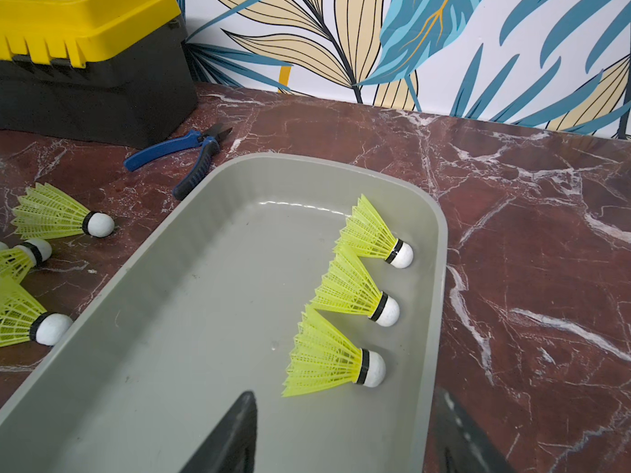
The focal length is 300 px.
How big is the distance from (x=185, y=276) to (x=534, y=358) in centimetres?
34.0

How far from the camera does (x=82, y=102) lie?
442 mm

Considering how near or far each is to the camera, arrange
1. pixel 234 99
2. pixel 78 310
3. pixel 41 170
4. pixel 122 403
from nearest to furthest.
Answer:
pixel 122 403
pixel 78 310
pixel 41 170
pixel 234 99

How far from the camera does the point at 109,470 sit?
0.787ft

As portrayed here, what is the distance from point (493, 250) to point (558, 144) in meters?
0.246

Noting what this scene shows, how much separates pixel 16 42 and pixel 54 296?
279mm

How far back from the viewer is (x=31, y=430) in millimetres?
225

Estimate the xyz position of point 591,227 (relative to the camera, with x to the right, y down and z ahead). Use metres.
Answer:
(0.329, -0.010, 0.332)

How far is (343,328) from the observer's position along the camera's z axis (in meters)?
0.286

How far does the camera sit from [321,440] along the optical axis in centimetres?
23.4

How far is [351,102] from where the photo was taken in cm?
57.5

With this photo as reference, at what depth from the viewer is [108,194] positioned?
43.5cm

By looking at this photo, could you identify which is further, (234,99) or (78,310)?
(234,99)

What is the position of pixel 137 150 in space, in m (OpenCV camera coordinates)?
(-0.268, -0.123, 0.492)

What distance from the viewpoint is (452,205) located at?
37.2cm

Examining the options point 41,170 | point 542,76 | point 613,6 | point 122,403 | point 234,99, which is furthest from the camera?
point 234,99

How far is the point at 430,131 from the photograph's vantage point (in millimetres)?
470

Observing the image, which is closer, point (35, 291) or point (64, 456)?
point (64, 456)

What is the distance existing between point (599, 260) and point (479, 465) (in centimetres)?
36.8

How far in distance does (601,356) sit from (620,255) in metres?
0.129

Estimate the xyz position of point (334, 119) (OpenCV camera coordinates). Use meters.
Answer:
(0.035, -0.185, 0.511)

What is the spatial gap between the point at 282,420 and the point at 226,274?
0.150m

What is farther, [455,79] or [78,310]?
[455,79]
